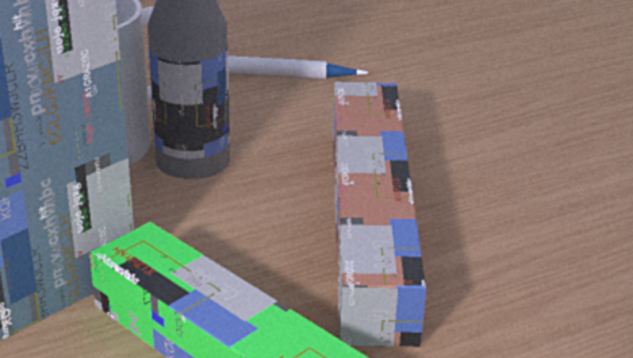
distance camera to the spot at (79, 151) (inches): 21.2
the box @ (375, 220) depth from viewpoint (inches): 22.9
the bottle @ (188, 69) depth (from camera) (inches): 25.4
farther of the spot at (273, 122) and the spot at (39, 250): spot at (273, 122)
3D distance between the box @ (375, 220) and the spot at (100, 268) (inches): 5.7
